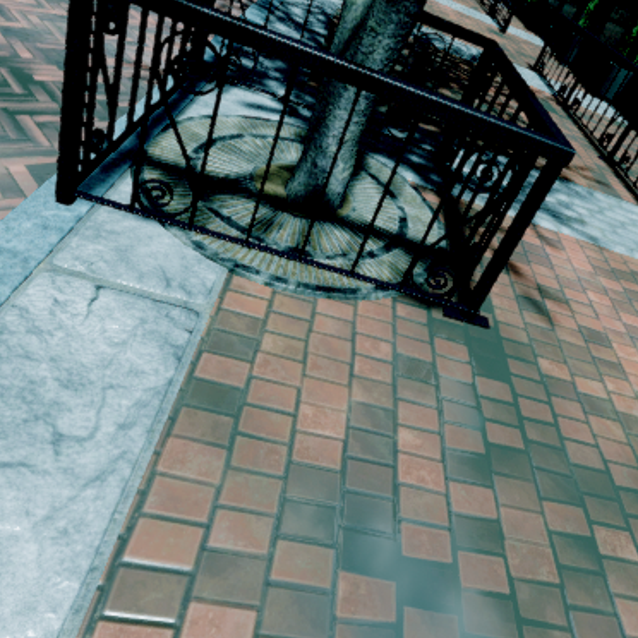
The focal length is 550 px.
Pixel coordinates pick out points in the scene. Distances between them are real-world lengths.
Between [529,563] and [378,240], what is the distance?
1776 millimetres

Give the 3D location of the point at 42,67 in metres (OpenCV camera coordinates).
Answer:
(-1.81, -1.69, 3.76)

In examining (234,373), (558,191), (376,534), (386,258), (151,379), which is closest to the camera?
(376,534)

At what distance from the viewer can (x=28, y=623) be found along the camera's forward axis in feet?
4.92

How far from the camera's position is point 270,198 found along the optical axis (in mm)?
3108

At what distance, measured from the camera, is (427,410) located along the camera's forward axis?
2314 millimetres

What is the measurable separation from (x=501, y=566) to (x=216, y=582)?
915 millimetres

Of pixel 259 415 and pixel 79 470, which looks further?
pixel 259 415

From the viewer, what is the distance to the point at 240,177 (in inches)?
125

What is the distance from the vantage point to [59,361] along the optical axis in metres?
2.02

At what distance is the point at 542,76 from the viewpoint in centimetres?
843

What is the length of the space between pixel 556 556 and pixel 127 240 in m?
2.12

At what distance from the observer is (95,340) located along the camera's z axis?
211cm

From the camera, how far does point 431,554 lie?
6.15 ft

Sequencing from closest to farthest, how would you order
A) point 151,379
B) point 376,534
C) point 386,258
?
point 376,534 → point 151,379 → point 386,258

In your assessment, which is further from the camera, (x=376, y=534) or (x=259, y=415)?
(x=259, y=415)

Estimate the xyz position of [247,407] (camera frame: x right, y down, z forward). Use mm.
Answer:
(-235, 299, 2102)

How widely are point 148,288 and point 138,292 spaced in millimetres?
44

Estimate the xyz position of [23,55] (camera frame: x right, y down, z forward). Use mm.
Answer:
(-1949, -1781, 3802)

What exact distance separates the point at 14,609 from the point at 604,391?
2.50 m

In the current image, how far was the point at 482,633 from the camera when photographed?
175cm

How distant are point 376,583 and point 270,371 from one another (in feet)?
2.74
